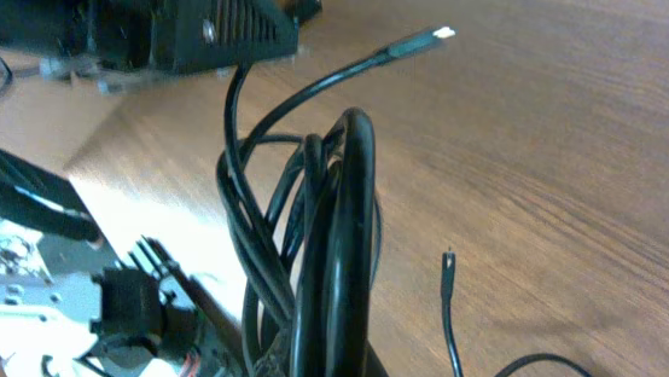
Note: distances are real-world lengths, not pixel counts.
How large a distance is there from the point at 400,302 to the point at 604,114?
0.987 feet

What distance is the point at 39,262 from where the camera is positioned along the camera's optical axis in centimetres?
193.3

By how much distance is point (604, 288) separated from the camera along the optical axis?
14.02 inches

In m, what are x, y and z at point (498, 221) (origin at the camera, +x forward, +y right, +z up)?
(0.420, 0.175, -0.036)

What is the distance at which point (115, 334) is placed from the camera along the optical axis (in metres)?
0.354

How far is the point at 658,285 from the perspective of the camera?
1.121ft

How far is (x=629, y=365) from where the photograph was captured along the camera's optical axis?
1.066ft

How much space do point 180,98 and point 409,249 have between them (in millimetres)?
549

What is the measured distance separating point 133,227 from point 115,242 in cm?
4.1

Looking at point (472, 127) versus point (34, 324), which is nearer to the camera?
point (34, 324)

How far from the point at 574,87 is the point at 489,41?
130 millimetres

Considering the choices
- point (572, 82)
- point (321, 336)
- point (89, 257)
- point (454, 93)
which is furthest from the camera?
point (89, 257)

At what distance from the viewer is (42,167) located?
79.0 centimetres

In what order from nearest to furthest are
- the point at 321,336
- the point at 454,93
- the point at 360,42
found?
the point at 321,336, the point at 454,93, the point at 360,42

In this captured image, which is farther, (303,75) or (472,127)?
(303,75)

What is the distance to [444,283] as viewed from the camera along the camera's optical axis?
41.0 centimetres

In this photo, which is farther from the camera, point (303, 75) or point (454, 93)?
point (303, 75)

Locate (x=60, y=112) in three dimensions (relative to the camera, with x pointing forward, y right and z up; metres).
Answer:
(0.773, -0.547, 0.151)

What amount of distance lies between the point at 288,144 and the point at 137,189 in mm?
302

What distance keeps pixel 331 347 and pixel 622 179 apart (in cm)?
43.4

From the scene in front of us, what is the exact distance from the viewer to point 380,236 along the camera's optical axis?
0.465 m

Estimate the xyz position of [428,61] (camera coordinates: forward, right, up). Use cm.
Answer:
(55.6, 13.1, 17.9)

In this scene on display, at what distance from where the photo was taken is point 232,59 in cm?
17.2
